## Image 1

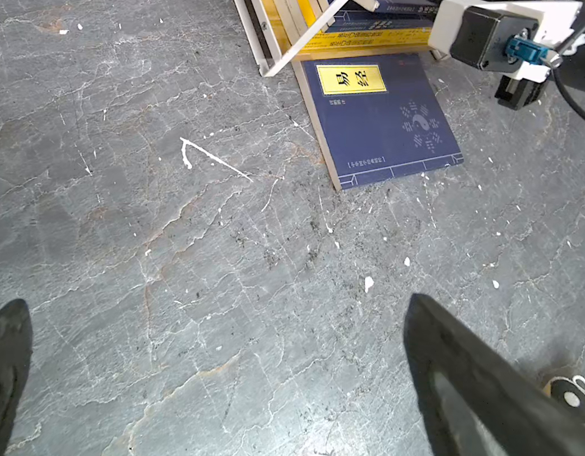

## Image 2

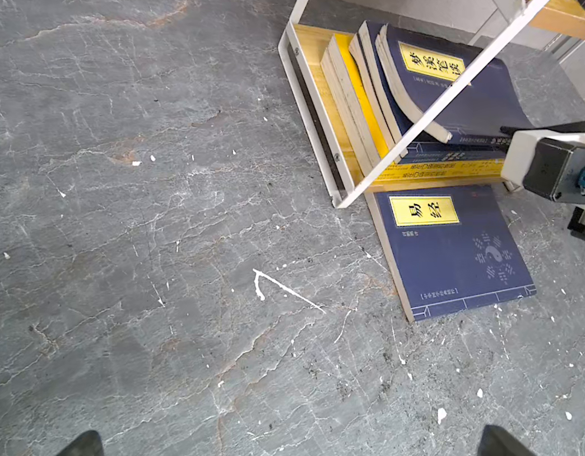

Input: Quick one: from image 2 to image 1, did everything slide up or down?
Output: Up.
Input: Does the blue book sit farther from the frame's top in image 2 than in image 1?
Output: Yes.
